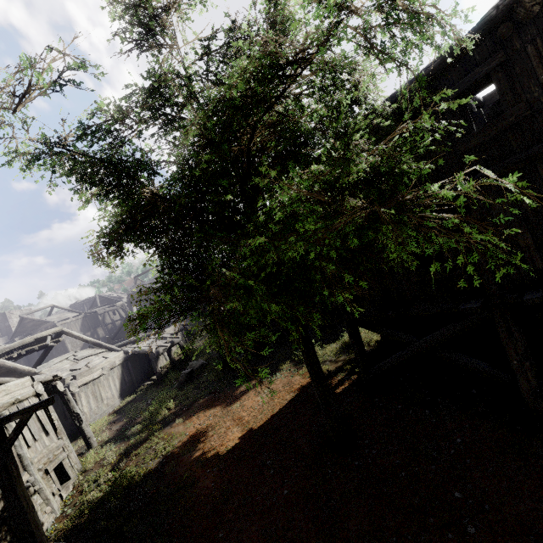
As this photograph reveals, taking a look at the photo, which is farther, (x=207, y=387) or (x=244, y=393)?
(x=207, y=387)

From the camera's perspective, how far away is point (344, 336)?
14.9m

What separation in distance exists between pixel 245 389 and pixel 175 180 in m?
12.0

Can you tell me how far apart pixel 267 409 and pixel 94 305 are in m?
55.0

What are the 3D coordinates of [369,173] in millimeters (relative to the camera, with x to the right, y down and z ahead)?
(1397, -1397, 3869)

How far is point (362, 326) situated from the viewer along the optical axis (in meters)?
9.90

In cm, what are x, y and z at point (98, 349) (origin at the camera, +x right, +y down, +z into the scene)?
(-1308, 594, 2056)

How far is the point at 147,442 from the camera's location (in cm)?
1263

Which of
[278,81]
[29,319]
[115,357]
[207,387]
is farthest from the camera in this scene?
[29,319]

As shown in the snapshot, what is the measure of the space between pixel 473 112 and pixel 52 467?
2027cm

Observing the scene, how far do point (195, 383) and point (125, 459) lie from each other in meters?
5.83

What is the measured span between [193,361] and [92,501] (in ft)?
37.3

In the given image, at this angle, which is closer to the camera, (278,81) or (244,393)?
(278,81)

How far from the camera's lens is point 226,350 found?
10.4ft

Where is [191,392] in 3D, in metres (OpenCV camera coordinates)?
(-4.80, 7.24, 16.27)

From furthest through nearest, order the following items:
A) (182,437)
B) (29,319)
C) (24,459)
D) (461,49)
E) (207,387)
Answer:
(29,319)
(207,387)
(182,437)
(24,459)
(461,49)

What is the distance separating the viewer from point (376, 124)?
255 inches

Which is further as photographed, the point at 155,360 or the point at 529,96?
the point at 155,360

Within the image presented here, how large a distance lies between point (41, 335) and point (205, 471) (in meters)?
17.9

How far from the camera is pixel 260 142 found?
5430mm

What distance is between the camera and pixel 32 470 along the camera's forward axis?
958 cm

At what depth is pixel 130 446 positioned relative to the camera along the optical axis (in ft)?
42.0

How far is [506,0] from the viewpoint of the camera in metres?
5.19
